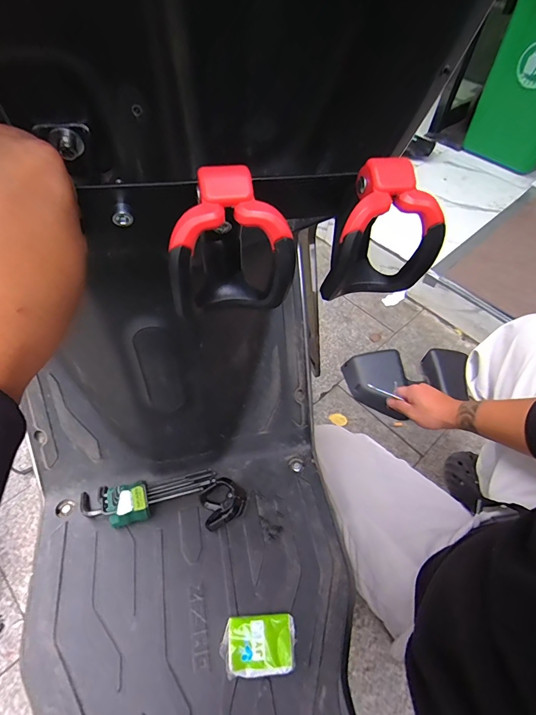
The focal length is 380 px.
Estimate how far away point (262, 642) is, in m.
0.432
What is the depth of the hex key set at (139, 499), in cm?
54.4
